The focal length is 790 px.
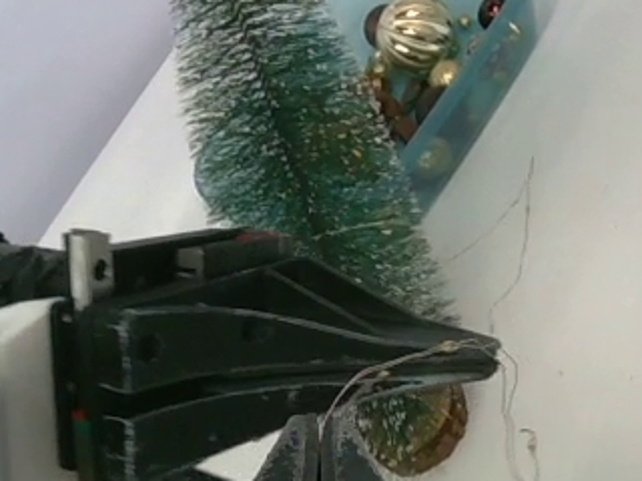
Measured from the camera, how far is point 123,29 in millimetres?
1134

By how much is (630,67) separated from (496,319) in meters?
0.269

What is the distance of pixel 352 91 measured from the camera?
1.323 feet

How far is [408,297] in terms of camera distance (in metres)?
0.453

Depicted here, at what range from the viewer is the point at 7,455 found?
0.189 meters

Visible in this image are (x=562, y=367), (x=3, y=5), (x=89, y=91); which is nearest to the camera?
(x=562, y=367)

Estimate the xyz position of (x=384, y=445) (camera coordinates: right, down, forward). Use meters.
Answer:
(0.042, 0.135, 0.504)

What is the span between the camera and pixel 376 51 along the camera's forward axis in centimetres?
86.2

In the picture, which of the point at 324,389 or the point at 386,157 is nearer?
the point at 324,389

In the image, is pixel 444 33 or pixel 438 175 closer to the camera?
pixel 438 175

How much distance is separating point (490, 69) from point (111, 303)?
55.8cm

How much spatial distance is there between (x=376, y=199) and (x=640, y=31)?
426mm

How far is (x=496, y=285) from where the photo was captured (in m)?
0.621

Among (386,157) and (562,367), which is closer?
(386,157)

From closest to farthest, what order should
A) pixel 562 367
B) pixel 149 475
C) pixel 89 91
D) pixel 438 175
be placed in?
1. pixel 149 475
2. pixel 562 367
3. pixel 438 175
4. pixel 89 91

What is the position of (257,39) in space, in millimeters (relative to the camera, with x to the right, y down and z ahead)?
(-30, -94, 383)

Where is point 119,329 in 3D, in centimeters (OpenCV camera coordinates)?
(-5.3, 2.4, 20.6)

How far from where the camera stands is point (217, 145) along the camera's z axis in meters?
0.400

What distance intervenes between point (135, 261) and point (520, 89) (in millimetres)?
581

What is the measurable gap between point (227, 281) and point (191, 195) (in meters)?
0.664

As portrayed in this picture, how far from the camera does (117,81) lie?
1.131 meters

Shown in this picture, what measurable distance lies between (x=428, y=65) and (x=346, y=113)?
41.8 cm

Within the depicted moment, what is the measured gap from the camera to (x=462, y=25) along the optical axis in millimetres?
839
